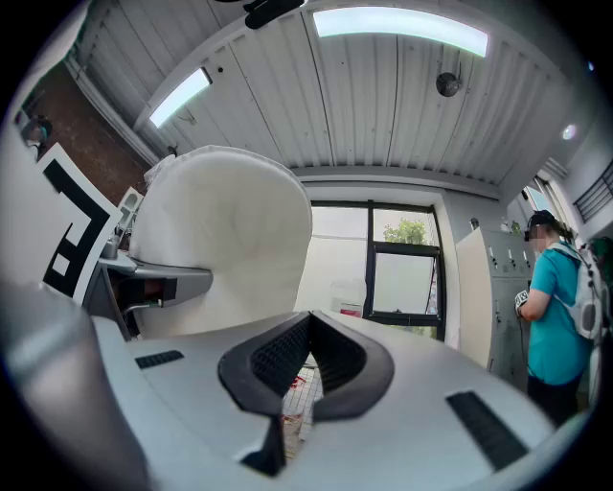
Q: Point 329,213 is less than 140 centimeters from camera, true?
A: nope
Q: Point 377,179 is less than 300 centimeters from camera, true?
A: yep
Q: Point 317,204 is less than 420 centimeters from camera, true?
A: yep
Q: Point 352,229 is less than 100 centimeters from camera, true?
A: nope
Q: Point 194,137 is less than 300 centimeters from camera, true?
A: yep
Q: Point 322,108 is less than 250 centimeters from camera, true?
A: yep
